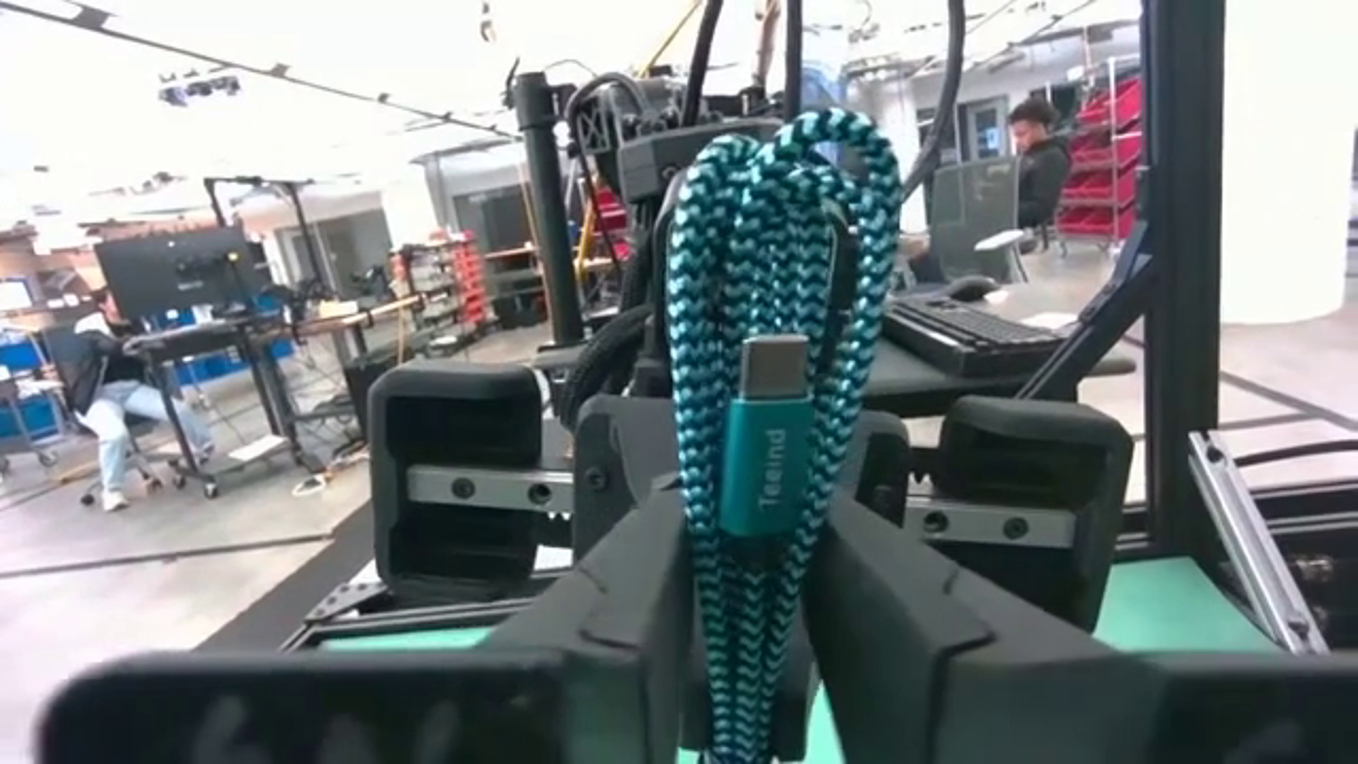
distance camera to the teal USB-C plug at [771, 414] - 8 cm.
